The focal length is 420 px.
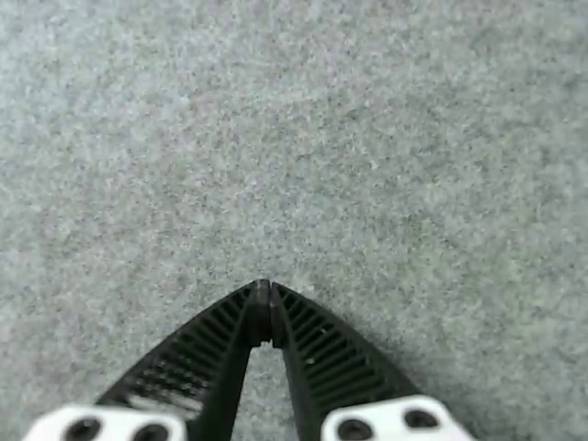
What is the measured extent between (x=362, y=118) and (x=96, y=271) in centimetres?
10.5

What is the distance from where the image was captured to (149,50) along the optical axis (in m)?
0.151

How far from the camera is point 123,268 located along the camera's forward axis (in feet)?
0.479

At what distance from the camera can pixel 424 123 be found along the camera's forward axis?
0.430 ft

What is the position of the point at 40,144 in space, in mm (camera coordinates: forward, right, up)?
(157, -91, 27)

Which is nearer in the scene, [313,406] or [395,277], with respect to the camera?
[313,406]

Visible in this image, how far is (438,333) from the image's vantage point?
0.125 metres

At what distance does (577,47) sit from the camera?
125 mm

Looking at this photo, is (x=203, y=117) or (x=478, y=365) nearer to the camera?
(x=478, y=365)

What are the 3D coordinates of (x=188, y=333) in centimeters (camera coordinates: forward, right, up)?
(9.9, -2.2, -2.8)

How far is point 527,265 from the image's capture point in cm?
12.2

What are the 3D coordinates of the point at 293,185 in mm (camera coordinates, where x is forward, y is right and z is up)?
(137, 3, 10)

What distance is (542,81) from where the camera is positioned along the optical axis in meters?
0.126

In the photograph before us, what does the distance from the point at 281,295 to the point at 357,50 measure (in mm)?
82

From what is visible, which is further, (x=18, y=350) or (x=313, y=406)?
(x=18, y=350)

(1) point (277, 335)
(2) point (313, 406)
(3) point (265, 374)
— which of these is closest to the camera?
(2) point (313, 406)

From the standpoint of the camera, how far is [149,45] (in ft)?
0.497

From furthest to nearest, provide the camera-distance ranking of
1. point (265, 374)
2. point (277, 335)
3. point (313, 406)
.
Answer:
point (265, 374)
point (277, 335)
point (313, 406)

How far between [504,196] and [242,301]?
0.274 ft

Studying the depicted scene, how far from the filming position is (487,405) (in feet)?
0.397

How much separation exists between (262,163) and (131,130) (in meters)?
0.050

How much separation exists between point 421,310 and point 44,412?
133mm

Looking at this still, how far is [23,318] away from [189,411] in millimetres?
107
